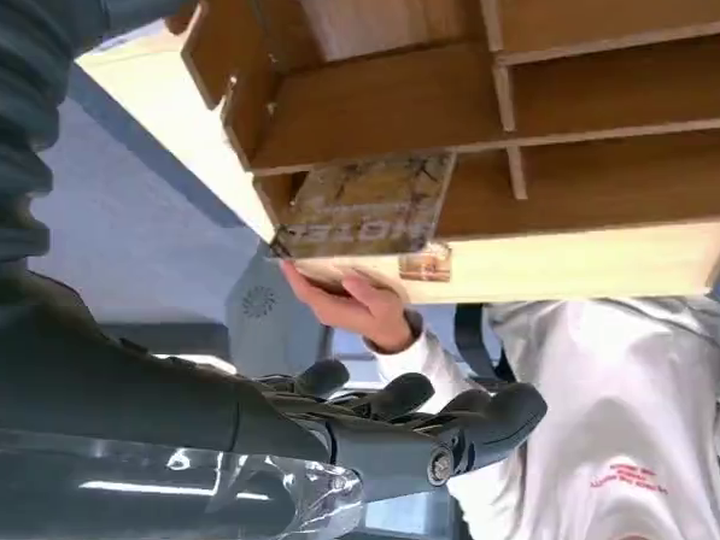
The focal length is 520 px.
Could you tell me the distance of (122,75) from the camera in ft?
1.111

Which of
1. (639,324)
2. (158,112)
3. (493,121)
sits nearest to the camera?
(493,121)

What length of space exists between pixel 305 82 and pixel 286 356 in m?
1.215

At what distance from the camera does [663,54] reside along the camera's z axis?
0.513 ft

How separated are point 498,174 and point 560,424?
765 millimetres

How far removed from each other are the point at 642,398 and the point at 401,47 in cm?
79.0

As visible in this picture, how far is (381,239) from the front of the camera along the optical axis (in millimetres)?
153

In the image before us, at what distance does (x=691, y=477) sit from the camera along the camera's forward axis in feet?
2.460

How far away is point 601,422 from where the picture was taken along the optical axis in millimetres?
813

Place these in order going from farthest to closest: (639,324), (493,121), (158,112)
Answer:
(639,324)
(158,112)
(493,121)

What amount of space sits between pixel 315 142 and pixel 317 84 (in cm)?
3.2

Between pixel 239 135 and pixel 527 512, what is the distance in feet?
2.716

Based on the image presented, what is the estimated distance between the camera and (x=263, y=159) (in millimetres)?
202

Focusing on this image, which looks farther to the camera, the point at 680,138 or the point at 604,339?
the point at 604,339

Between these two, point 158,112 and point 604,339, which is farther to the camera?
point 604,339

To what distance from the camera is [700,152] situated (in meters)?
0.164

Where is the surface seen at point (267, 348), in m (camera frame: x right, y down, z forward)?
(-0.239, 0.206, 1.384)

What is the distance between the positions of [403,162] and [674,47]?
0.306 ft

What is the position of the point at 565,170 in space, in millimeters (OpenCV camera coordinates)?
(73, -36, 181)

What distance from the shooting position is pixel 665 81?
0.497 ft

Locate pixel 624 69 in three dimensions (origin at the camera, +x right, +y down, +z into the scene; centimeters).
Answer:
(8.4, -6.4, 15.9)

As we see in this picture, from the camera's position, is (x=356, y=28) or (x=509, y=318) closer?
(x=356, y=28)

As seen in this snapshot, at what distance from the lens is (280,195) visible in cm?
22.0
